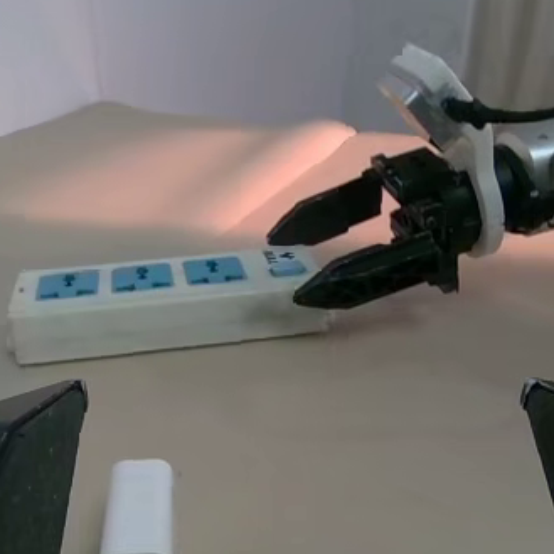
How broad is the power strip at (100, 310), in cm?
5.4cm
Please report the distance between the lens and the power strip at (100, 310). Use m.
0.363m
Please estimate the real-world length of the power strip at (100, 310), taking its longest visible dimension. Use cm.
15.7cm
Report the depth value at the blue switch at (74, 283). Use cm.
38.0cm
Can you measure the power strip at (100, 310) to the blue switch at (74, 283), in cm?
3.0cm
